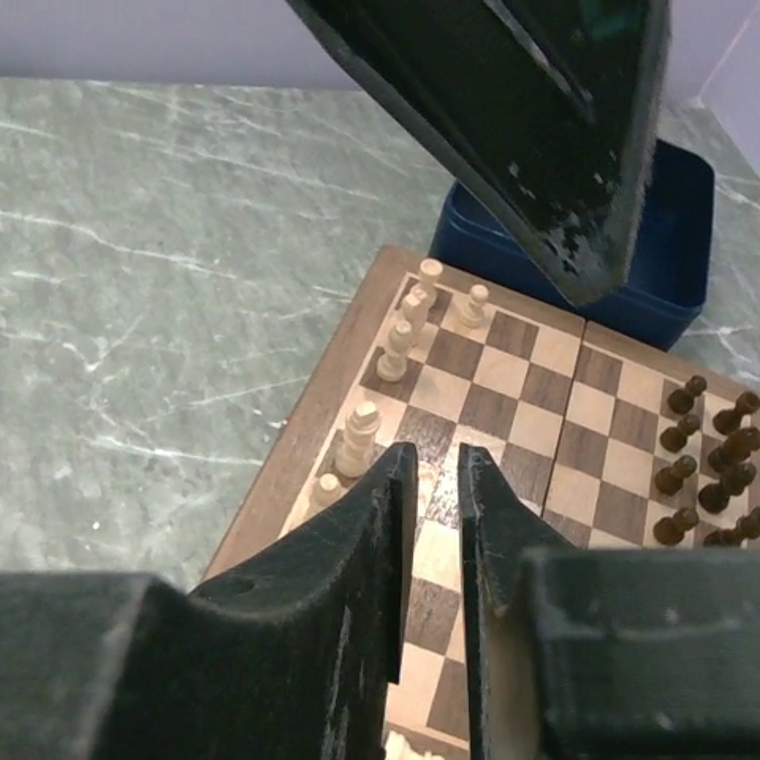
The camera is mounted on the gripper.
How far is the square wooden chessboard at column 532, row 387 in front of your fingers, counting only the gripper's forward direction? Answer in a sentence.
Only counting the approach direction, the square wooden chessboard at column 532, row 387 is forward of the fingertip plane by 18.1 centimetres.
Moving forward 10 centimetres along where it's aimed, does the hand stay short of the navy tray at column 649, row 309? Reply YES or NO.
YES
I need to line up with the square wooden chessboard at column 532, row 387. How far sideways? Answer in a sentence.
The left/right gap between the gripper fingers and the square wooden chessboard at column 532, row 387 measures 4.7 centimetres to the right.
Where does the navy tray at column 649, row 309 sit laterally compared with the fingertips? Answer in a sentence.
Lining my fingers up with the navy tray at column 649, row 309 takes a sideways move of 12.5 centimetres to the right.
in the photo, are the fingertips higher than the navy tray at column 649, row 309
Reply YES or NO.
NO.
